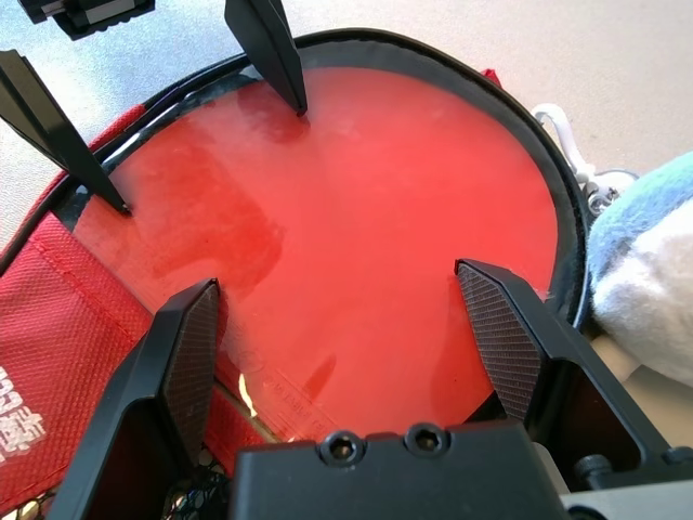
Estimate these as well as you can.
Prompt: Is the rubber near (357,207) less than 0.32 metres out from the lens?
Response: yes

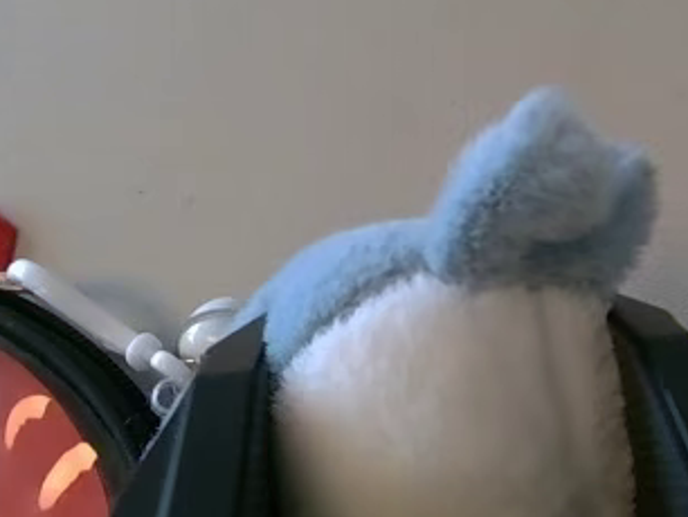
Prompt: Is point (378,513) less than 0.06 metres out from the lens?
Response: no

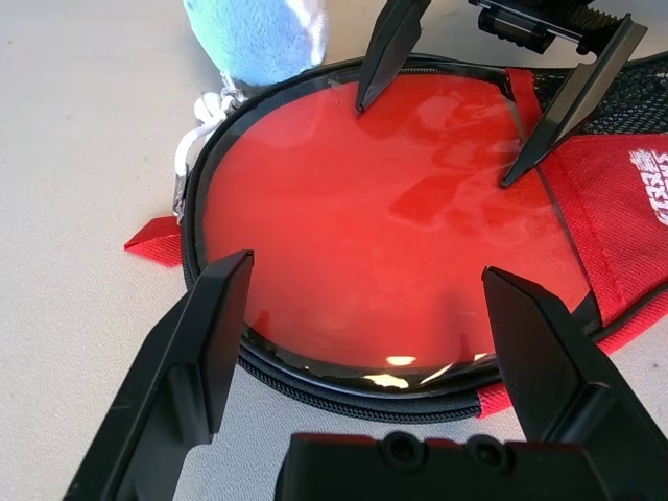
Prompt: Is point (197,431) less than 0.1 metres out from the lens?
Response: yes

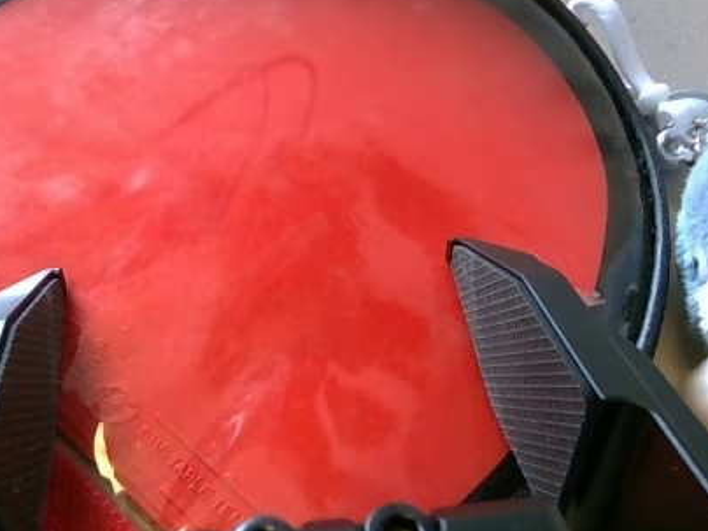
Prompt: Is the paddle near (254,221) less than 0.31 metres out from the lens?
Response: yes

